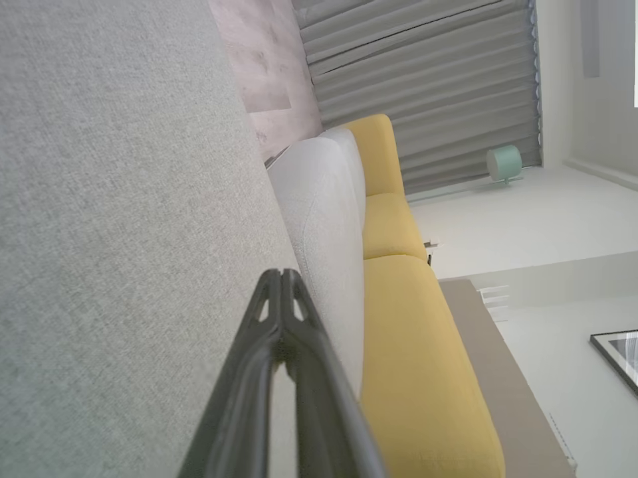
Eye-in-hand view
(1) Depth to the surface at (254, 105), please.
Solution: 1.522 meters
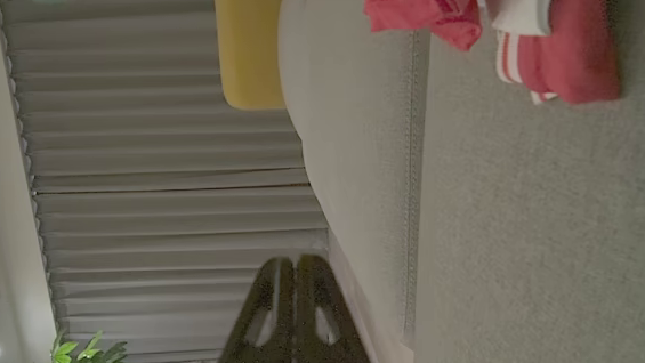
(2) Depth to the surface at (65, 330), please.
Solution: 4.023 meters
